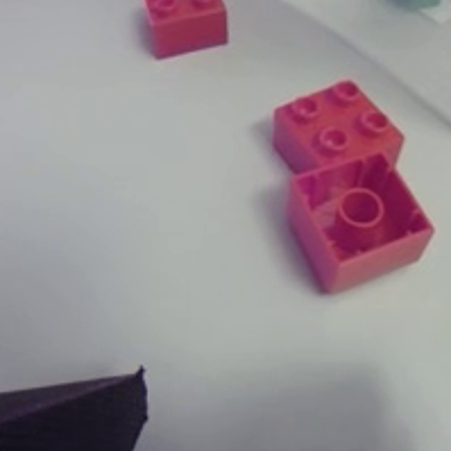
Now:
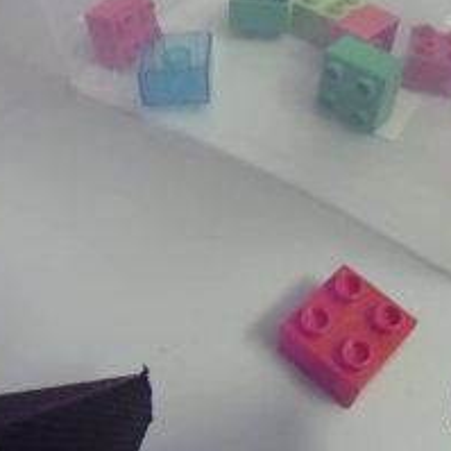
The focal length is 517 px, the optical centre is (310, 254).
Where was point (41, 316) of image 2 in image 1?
[84, 94]
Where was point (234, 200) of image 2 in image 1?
[285, 39]
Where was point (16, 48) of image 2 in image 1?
out of view
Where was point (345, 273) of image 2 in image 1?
[358, 92]
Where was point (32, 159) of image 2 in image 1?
out of view
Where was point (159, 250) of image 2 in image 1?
[205, 62]
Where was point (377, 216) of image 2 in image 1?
[413, 77]
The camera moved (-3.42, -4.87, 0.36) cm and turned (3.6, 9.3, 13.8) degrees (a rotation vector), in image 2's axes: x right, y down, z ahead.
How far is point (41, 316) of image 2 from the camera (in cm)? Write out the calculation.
In image 1: (84, 94)
Lens distortion: too large to triangulate
Depth by eye ≈ 16.8 cm
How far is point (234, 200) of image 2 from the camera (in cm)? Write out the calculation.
In image 1: (285, 39)
Lens distortion: too large to triangulate
Depth by eye ≈ 20.4 cm
